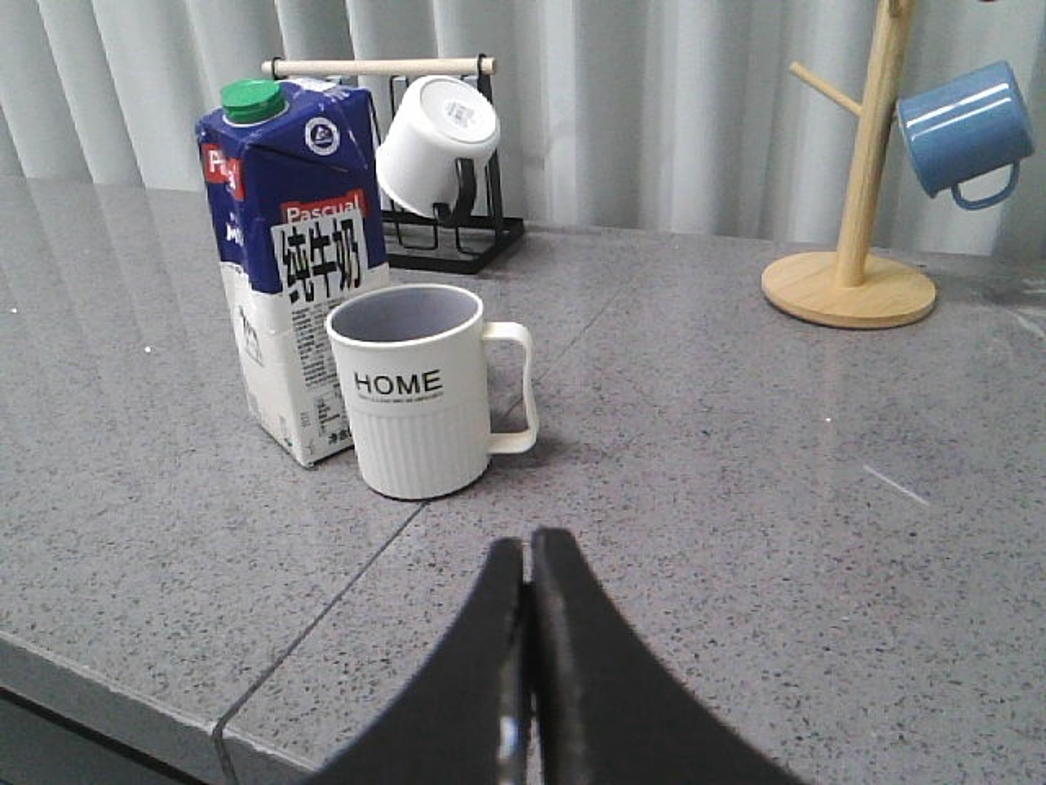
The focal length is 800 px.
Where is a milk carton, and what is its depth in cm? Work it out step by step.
Pixel: (285, 146)
Edges: (279, 81), (321, 457)
Size in the image = √((321 - 279)² + (457 - 81)²) = 378 px
Physical size ≈ 20.7 cm
Distance = focal length × physical size / size in the image = 800 × 20.7 / 378 = 43.8 cm
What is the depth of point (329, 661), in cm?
34.3
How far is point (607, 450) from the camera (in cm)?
47.2
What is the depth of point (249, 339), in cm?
46.0
